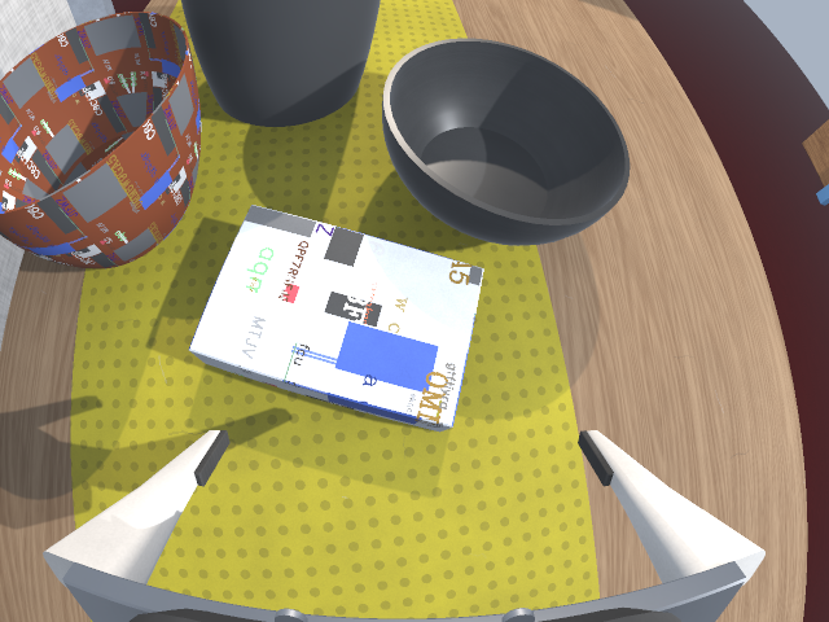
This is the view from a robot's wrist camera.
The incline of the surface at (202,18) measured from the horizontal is 89°.
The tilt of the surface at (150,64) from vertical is 8°.
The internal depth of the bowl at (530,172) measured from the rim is 5 cm.
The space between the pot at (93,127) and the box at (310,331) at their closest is 4 cm.
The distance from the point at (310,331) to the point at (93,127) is 20 cm.
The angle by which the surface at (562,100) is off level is 77°.
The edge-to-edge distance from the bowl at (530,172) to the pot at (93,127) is 9 cm.
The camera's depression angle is 67°.
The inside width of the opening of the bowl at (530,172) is 13 cm.
